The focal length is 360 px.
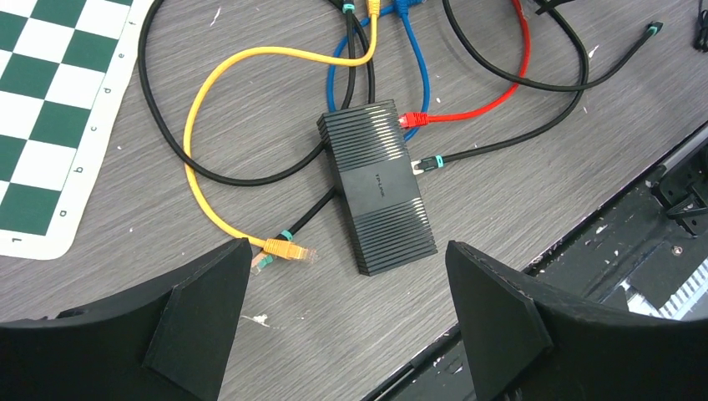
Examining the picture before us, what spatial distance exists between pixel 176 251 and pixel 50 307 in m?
0.094

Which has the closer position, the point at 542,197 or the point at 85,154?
the point at 85,154

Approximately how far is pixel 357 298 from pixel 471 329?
204 mm

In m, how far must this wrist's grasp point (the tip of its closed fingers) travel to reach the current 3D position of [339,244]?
0.175

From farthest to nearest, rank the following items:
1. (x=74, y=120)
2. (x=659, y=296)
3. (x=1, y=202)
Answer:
(x=659, y=296), (x=74, y=120), (x=1, y=202)

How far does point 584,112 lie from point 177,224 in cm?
45.2

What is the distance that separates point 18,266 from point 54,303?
0.040 m

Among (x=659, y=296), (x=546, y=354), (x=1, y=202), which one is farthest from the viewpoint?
(x=659, y=296)

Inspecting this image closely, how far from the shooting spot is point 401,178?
0.308 metres

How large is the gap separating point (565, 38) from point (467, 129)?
20.3 cm

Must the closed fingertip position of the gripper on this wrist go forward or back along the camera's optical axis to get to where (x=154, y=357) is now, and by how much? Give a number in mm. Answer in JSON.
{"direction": "back", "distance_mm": 72}

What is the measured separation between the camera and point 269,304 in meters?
0.298

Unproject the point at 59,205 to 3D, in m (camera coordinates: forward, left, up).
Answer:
(0.283, 0.234, -0.003)

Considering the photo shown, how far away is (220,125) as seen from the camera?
32.8 centimetres

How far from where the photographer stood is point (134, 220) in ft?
0.961

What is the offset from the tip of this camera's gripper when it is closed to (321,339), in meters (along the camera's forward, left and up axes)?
(0.150, 0.024, -0.097)

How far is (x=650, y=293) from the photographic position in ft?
1.214

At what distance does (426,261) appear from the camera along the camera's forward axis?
33.5 centimetres

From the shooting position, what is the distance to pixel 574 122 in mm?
413

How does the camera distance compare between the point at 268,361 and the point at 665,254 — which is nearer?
the point at 268,361

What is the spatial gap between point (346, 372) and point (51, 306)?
0.230 metres

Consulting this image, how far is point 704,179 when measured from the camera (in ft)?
1.361

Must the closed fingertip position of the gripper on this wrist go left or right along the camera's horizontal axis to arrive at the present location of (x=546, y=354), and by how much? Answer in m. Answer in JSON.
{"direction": "right", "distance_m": 0.042}

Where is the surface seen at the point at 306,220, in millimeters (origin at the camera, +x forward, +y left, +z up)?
(317, 41, -16)

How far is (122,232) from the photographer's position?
28.9 cm

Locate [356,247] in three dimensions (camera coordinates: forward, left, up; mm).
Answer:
(310, -2, -40)

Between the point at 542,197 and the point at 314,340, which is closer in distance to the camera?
the point at 314,340
